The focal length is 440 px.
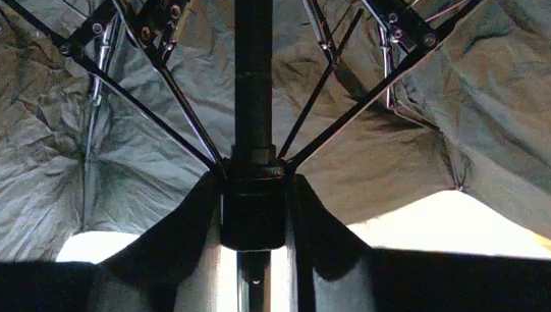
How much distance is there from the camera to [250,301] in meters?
0.131

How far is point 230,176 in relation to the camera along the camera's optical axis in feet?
0.430

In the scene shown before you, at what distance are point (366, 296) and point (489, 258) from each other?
0.50 inches

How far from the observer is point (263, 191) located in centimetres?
13.2

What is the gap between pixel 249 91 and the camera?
0.424 feet

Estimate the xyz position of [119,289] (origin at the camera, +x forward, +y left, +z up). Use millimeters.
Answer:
(42, 15, -13)

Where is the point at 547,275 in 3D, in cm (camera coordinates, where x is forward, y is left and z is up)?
(3.6, -2.1, -0.9)

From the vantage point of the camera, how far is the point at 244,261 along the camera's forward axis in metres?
0.133

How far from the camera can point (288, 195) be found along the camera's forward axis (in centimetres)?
12.3

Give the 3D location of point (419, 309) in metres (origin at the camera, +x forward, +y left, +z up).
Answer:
(0.036, -0.011, -0.012)

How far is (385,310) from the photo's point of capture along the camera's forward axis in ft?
0.137

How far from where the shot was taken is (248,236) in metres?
0.131

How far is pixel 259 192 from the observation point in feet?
0.431
